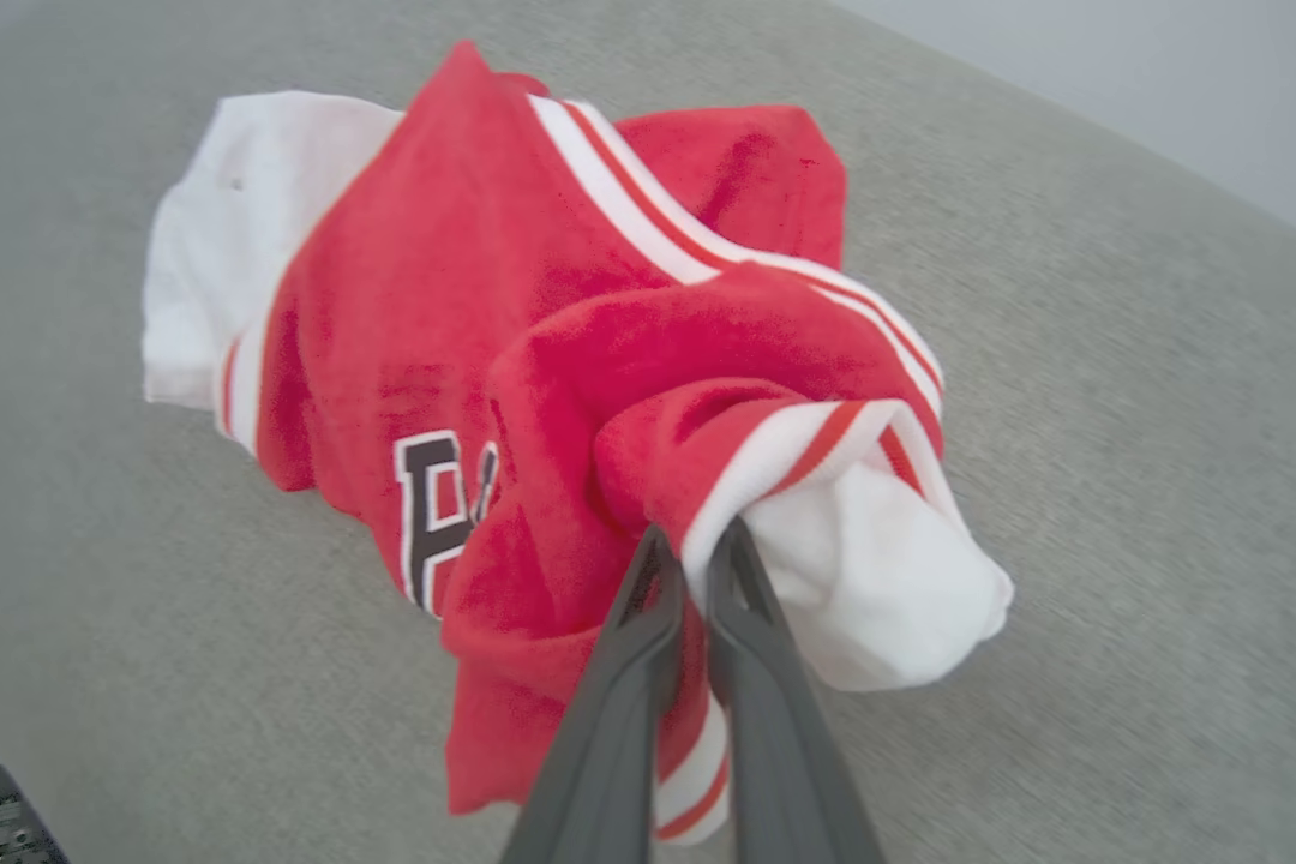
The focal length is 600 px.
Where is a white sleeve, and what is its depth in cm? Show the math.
Position in the image: (289, 142)
Edges: (144, 364), (319, 95)
Apparent size = √((319 - 144)² + (364 - 95)²) = 321 px
Real size ≈ 10.3 cm
Distance from the camera = focal length · real size / apparent size = 600 · 10.3 / 321 = 19.3 cm
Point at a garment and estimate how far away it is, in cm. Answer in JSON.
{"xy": [375, 250], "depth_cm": 15.8}
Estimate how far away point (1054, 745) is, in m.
0.16
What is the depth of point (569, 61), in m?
0.28
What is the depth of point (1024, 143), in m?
0.26
